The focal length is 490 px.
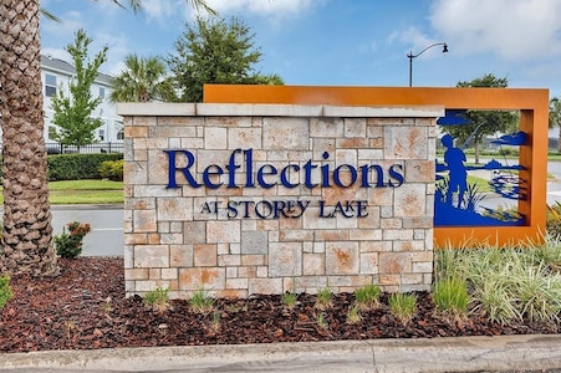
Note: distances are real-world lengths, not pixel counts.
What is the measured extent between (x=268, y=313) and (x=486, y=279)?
7.51 ft

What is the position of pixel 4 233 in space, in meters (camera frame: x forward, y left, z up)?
(5.45, 3.23, -0.55)

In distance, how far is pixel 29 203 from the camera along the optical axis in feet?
17.6

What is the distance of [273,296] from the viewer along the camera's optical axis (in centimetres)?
519

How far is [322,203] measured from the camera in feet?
17.4

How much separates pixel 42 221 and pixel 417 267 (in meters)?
4.28

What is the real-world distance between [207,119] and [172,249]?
1394 millimetres

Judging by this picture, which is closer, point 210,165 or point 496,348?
point 496,348

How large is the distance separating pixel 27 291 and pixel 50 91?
96.5 ft

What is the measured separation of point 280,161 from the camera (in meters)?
5.20

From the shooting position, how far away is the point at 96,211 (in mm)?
14144

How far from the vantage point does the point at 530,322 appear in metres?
4.75

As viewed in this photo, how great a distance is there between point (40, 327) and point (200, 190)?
1957 mm

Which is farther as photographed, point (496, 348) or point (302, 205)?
point (302, 205)

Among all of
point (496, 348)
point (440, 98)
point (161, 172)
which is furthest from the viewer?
point (440, 98)

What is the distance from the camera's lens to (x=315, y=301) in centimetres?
509

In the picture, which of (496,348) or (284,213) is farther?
(284,213)

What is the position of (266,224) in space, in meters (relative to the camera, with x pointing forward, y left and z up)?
(5.19, 0.15, -0.40)

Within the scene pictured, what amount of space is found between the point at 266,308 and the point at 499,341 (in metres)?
2.03

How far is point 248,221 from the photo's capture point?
5147 mm

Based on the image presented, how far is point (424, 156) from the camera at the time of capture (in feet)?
18.0

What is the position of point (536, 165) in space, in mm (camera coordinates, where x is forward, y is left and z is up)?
(7112, -3555, 297)

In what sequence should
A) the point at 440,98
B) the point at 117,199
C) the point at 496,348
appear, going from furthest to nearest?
the point at 117,199, the point at 440,98, the point at 496,348
